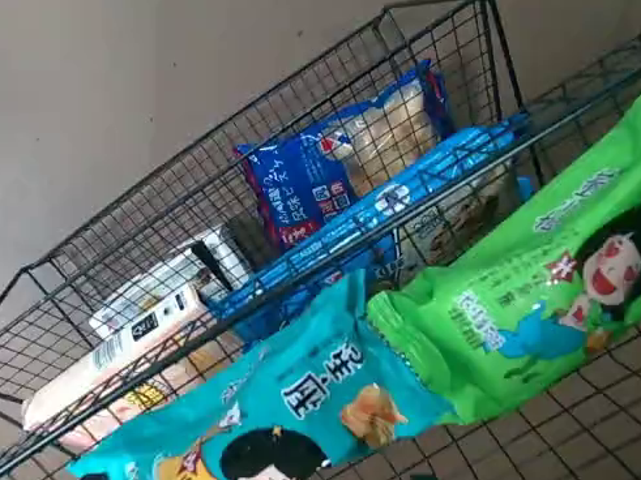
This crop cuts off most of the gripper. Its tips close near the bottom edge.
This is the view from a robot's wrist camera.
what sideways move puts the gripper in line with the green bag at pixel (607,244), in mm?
91 mm right
